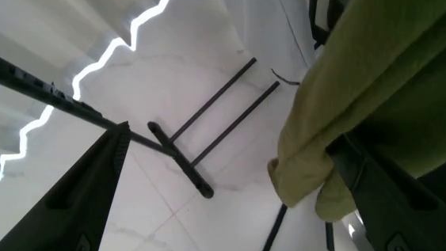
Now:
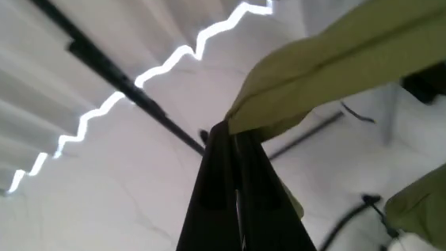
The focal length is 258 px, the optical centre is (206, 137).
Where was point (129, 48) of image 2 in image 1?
[55, 49]
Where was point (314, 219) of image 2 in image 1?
[268, 187]
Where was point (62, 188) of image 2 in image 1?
[13, 210]
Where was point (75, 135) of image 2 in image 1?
[17, 151]
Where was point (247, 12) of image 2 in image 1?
out of view
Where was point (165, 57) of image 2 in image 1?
[98, 53]
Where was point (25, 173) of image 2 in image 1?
out of view
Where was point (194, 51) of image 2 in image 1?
[128, 42]
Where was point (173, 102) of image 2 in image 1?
[115, 99]
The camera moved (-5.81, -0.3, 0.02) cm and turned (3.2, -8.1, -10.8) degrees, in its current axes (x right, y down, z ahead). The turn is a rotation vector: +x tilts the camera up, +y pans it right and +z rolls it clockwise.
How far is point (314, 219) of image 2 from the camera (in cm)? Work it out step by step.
Match in image 1: (268, 187)
Lens distortion: small
With the camera's turn undone = (268, 187) rotated by (-3.2, 8.1, 10.8) degrees = (296, 220)
Disparity in x = 296 - 314 = -18 px
Pixels from centre = 296 - 206 = 90 px
Depth = (focal length · move right - pixels from centre · move ahead) / disparity = (258 · (-5.81) - 90 · 0.02) / (-18) = (-1498.98 - 1.8) / (-18) = -1500.78 / (-18) = 83.4 cm
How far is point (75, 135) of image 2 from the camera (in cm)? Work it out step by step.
Match in image 1: (17, 151)
Lens distortion: small
With the camera's turn undone = (17, 151) rotated by (-3.2, 8.1, 10.8) degrees = (67, 134)
Disparity in x = 67 - 75 = -8 px, too small to triangulate
Depth by eye ≈ 147.2 cm
